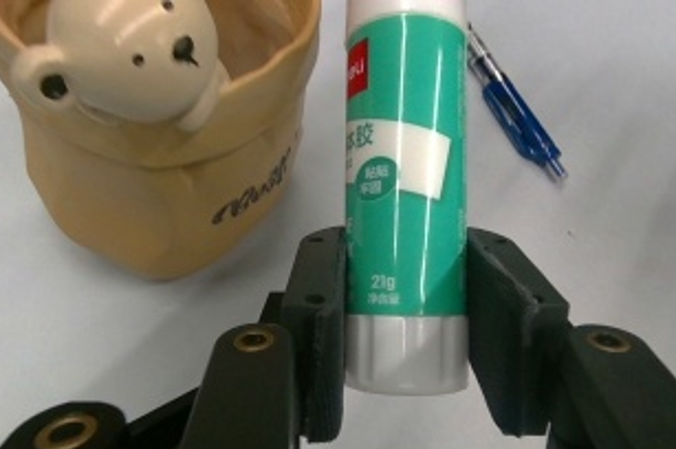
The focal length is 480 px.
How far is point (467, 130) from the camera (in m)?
0.230
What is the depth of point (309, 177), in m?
0.193
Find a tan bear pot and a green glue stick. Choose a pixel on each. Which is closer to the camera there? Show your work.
Tan bear pot: pixel (157, 192), depth ≈ 11.6 cm
Green glue stick: pixel (406, 34), depth ≈ 8.5 cm
Compare the depths: 8.5 < 11.6
Closer: green glue stick
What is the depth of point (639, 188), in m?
0.248
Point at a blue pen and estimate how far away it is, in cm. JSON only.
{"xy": [527, 135], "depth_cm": 22.9}
